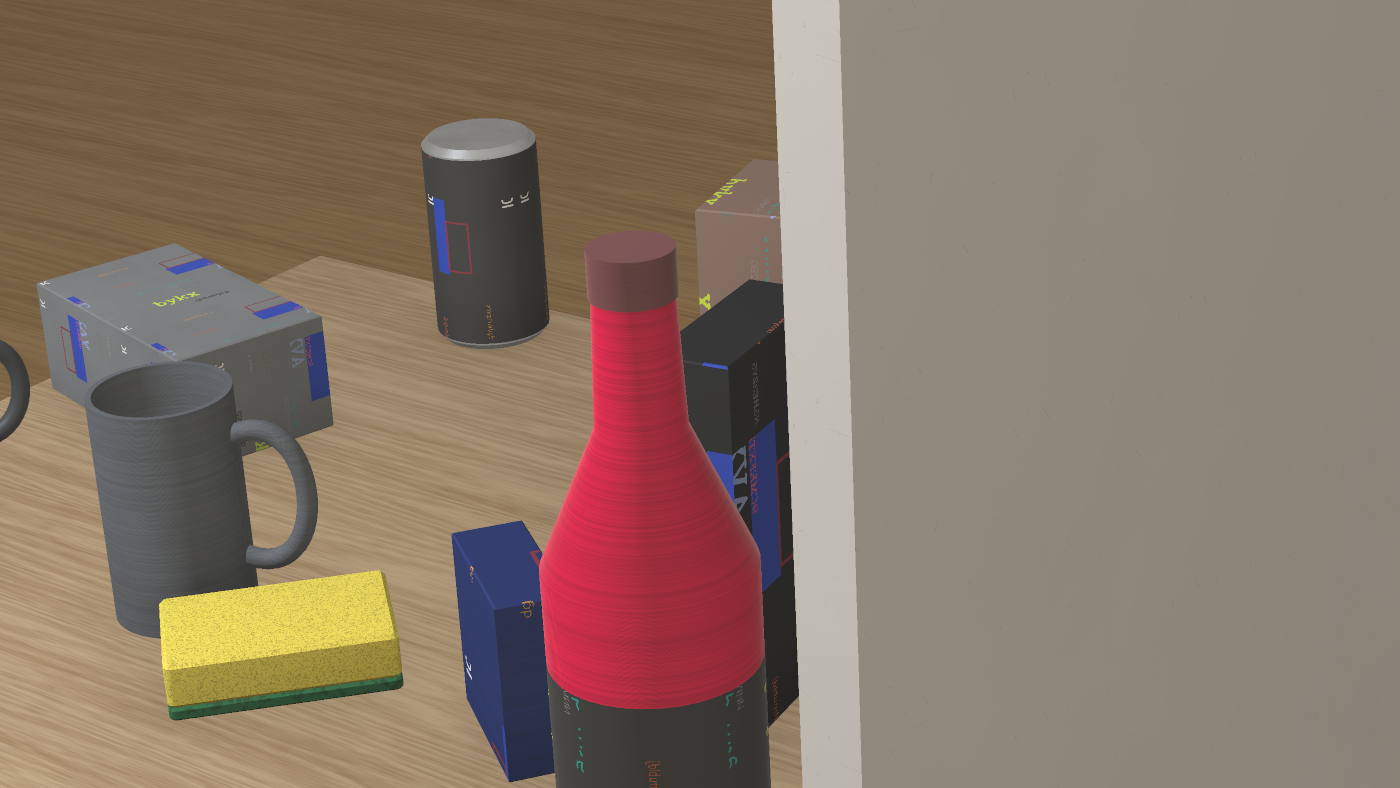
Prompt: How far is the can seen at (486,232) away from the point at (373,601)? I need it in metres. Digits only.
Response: 0.4

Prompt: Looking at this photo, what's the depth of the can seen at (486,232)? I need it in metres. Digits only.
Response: 1.6

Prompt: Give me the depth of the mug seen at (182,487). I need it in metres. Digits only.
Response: 1.3

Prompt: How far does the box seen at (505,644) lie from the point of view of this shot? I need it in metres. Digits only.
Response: 1.2

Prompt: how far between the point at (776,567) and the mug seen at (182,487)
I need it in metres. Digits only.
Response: 0.3

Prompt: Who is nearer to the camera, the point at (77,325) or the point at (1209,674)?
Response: point at (1209,674)

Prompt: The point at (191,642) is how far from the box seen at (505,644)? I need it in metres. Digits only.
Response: 0.2

